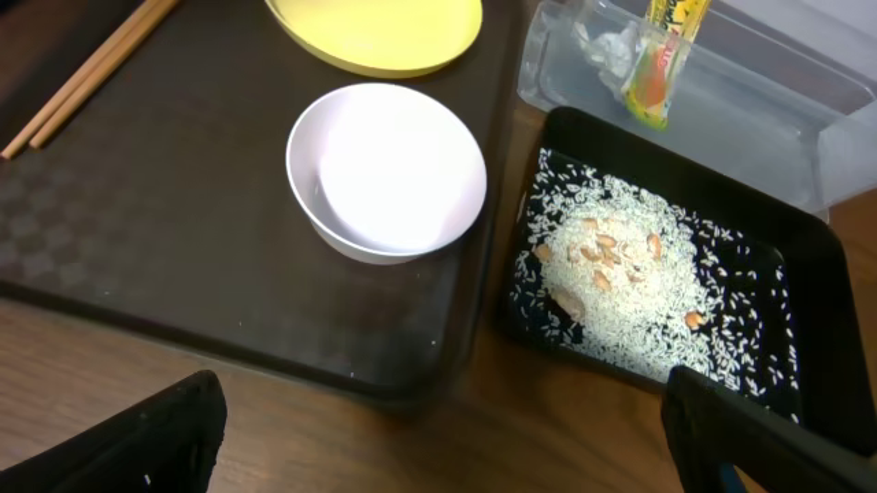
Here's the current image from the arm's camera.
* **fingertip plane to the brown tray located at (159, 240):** 16.3cm
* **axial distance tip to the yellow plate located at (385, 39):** 33.0cm
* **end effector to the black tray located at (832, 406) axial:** 16.8cm
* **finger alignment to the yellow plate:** 4.2cm to the left and 7.3cm up
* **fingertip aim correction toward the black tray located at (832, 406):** 28.3cm to the right and 16.5cm down
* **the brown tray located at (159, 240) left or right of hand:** left
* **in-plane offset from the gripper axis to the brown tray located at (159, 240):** 16.2cm to the left and 3.4cm down
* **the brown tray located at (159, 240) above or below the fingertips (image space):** above
